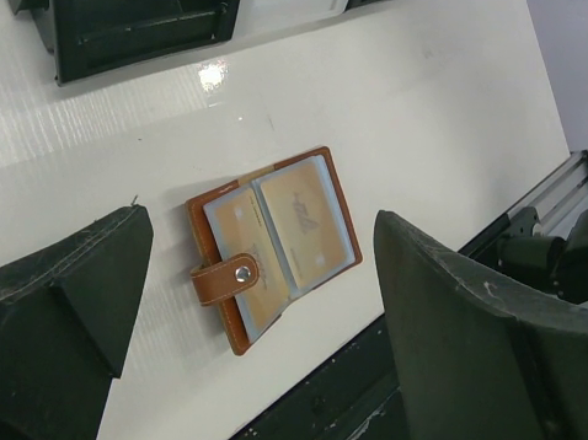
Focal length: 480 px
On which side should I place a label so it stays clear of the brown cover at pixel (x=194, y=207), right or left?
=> right
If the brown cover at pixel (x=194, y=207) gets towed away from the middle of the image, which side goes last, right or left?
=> right
